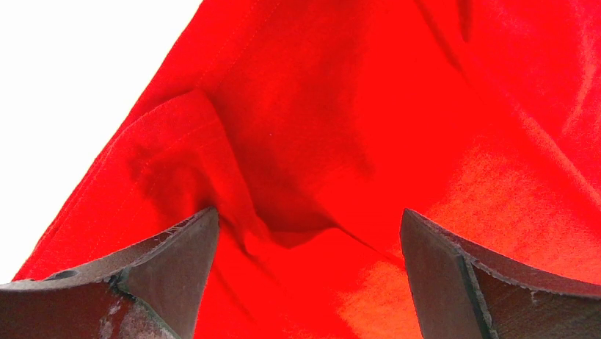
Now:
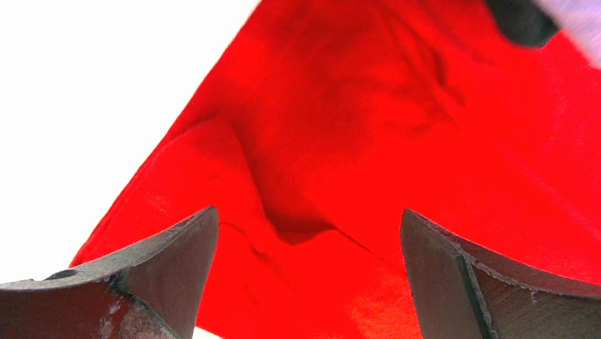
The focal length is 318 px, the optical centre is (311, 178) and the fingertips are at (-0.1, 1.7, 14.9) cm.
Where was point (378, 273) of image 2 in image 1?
[383, 274]
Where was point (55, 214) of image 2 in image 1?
out of view
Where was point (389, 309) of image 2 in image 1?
[396, 313]
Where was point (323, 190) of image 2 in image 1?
[322, 181]
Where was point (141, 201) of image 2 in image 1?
[102, 199]
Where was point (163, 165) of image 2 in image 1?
[127, 151]
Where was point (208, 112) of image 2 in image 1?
[181, 85]
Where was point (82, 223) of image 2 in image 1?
[25, 224]
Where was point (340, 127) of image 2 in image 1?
[340, 103]
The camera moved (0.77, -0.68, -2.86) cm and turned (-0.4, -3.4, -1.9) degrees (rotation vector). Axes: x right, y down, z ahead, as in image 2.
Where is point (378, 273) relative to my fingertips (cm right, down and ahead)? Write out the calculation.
Same point in image 1: (383, 274)
Lens distortion: small
With the camera's turn undone = (383, 274) rotated by (0.4, 3.4, 1.9) degrees = (400, 276)
Shift in x = 400 - 378 = 22 px
Pixels from centre = 400 - 311 = 89 px
Depth = (focal length · move right - pixels from centre · move ahead) / shift = (318 · 0.77 - 89 · (-2.86)) / 22 = (244.86 - (-254.54)) / 22 = 499.4 / 22 = 22.7 cm
Right of the camera = (x - centre x) · depth / focal length = (378 - 311) · 22.7 / 318 = 4.8 cm
Down from the camera = (y - centre y) · depth / focal length = (273 - 178) · 22.7 / 318 = 6.8 cm
From the fingertips = (right, down, depth) - fingertips = (4.8, 6.8, 22.7) - (-0.1, 1.7, 14.9) = (4.9, 5.1, 7.8) cm
Between the fingers? no
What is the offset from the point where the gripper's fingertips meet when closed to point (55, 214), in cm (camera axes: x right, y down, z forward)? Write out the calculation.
Same point in image 1: out of view, so can't triangulate
Estimated depth ≈ 16.6 cm
Right of the camera ≈ -13.6 cm
Down from the camera ≈ 1.9 cm
From the fingertips = (right, down, depth) - fingertips = (-13.6, 1.9, 16.6) - (-0.1, 1.7, 14.9) = (-13.5, 0.2, 1.7) cm
Between the fingers? no
